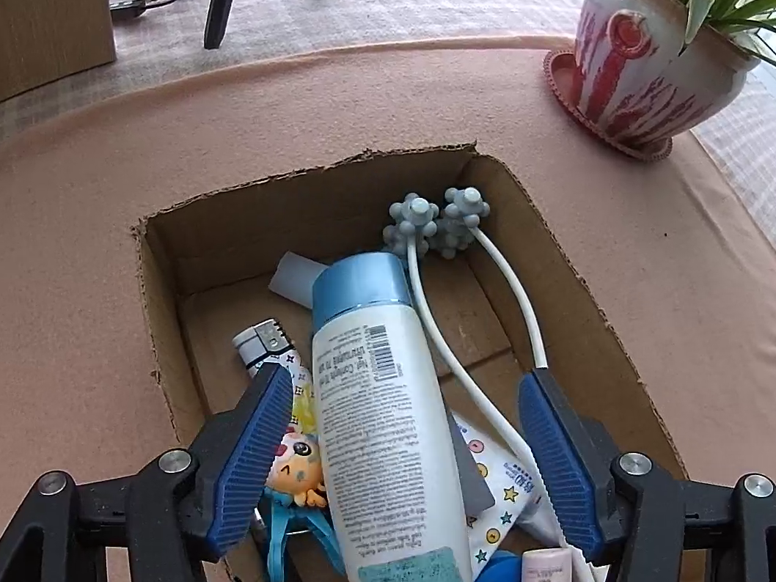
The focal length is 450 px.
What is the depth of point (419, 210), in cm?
19.7
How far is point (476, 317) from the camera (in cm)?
23.0
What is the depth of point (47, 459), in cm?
14.0
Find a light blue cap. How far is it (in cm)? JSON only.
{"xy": [364, 279], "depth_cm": 18.3}
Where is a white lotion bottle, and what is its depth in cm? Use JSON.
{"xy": [389, 458], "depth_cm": 13.9}
